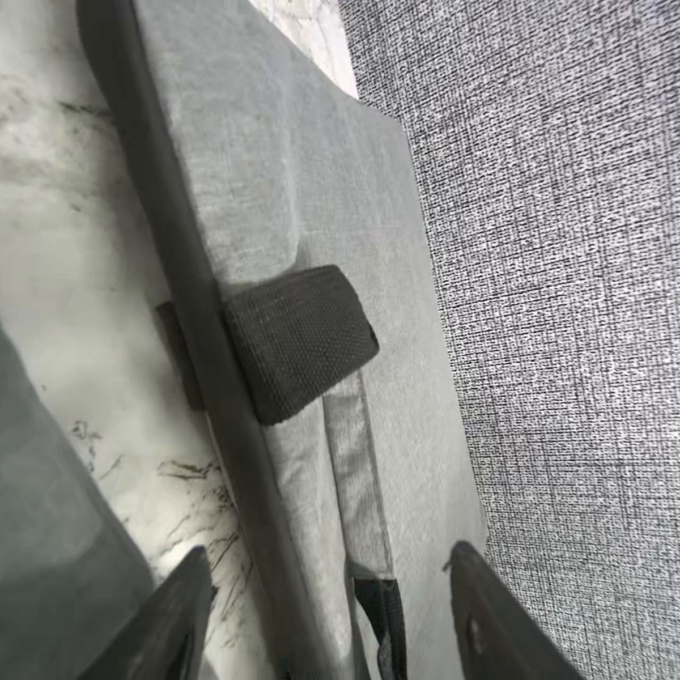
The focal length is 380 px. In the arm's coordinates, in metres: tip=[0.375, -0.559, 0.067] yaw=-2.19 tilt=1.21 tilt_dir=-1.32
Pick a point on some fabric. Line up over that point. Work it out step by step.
Fabric: at (633, 140)
Spot straight below the gripper: (290, 554)
Error right in the image ≈ 0.284 m
Error up in the image ≈ 0.285 m
Image right, in the arm's axes = (cos(yaw), sin(yaw)) = (cos(-2.19), sin(-2.19)) = (-0.580, -0.814)
Image up, in the arm's axes = (-sin(yaw), cos(yaw)) = (0.814, -0.580)
Move = error right · image right + error up · image up = 0.284 · (-0.580, -0.814) + 0.285 · (0.814, -0.580) = (0.067, -0.396) m
Goal = tip + move = (0.375, -0.559) + (0.067, -0.396) = (0.442, -0.955) m
Distance to move = √(0.067² + (-0.396)²) = 0.402 m
Lined up before the move (within 0.02 m)? 0.402 ≥ 0.02, so no
